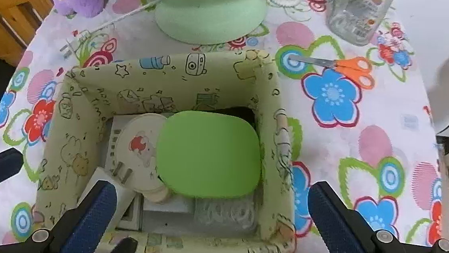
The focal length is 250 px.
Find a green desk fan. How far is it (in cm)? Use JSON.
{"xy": [210, 9], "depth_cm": 33.4}
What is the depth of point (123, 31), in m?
0.36
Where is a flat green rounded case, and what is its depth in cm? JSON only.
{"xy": [210, 153], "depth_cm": 20.1}
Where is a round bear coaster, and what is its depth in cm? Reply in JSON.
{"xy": [141, 149], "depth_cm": 22.0}
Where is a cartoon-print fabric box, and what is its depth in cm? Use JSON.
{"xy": [173, 69], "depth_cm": 20.6}
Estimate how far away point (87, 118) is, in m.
0.23
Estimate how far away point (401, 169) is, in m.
0.23
